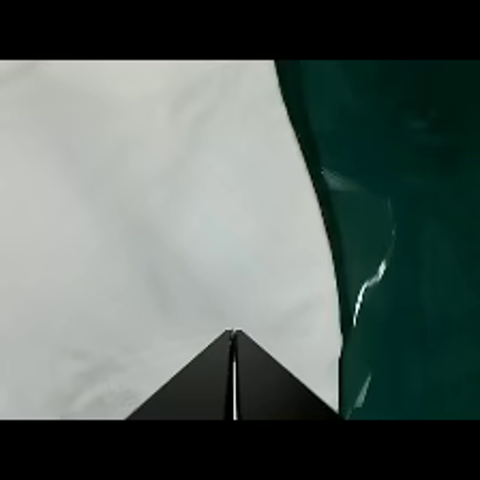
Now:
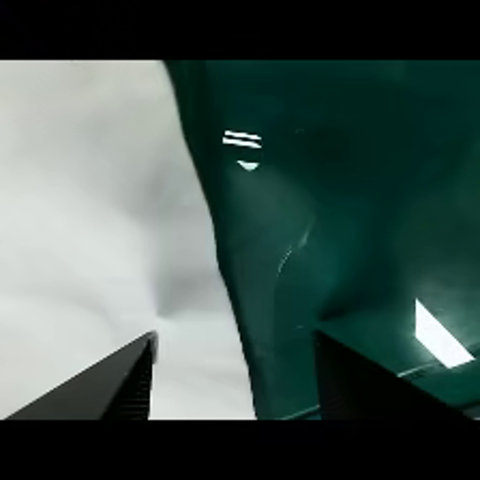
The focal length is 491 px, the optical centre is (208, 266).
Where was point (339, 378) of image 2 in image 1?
on the gripper
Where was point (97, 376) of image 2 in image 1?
on the gripper
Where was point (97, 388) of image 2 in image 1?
on the gripper
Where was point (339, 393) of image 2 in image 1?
on the gripper
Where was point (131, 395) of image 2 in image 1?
on the gripper
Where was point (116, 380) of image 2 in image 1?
on the gripper
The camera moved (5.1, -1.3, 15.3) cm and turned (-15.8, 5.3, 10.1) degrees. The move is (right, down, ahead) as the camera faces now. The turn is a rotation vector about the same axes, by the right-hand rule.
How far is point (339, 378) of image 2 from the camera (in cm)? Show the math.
Match in image 1: it moves with the camera, so can't triangulate
Depth by eye ~ 16.0 cm
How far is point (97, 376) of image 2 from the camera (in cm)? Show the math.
Match in image 1: it moves with the camera, so can't triangulate
Depth by eye ~ 15.2 cm
